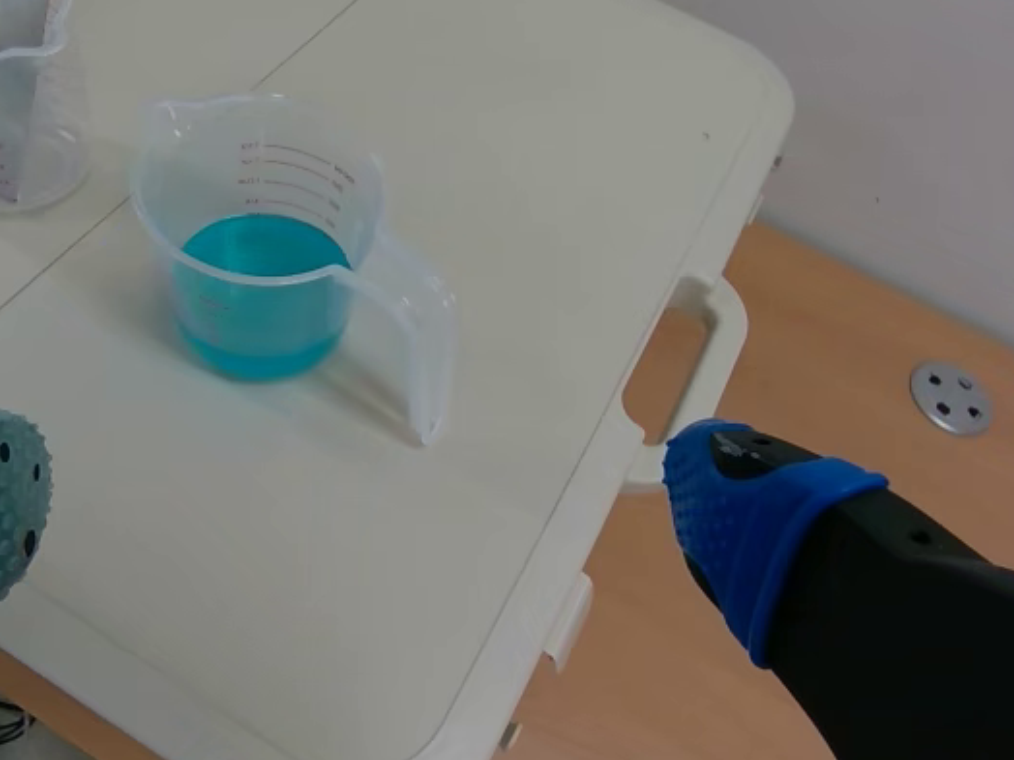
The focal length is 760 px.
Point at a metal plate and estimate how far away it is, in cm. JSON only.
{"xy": [951, 397], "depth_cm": 71.9}
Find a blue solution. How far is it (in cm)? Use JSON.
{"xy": [254, 333], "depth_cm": 29.8}
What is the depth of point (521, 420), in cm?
34.8
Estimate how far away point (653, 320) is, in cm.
38.9
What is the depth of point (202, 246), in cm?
33.4
